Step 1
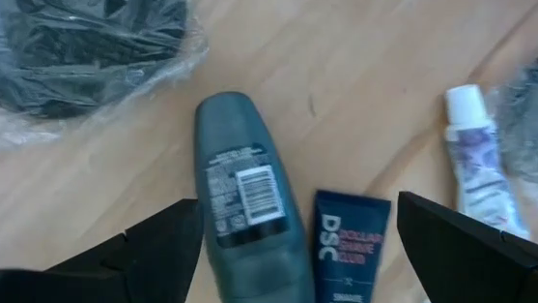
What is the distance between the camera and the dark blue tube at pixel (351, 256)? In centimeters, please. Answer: approximately 16.8 centimetres
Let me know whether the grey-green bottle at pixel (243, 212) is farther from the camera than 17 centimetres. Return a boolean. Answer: false
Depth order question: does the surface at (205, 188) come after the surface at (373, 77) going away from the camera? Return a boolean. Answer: false
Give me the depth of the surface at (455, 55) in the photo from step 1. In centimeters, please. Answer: approximately 17.5 centimetres
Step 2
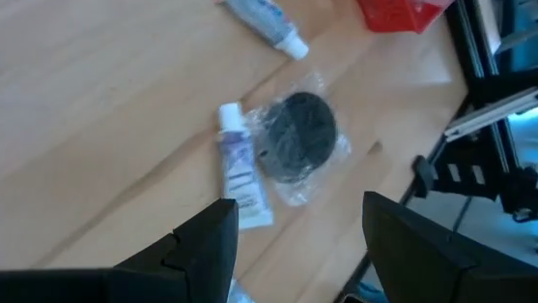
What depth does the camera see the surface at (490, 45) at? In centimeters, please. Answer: approximately 50.5 centimetres
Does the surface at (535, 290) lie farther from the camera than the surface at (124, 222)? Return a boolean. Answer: false
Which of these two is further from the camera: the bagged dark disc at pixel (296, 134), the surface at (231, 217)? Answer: the bagged dark disc at pixel (296, 134)
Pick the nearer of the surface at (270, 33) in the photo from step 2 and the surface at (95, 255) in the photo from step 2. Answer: the surface at (95, 255) in the photo from step 2
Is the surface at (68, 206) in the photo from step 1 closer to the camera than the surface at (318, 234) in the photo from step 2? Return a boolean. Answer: true
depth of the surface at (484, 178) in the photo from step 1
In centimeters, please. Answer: approximately 17.0 centimetres
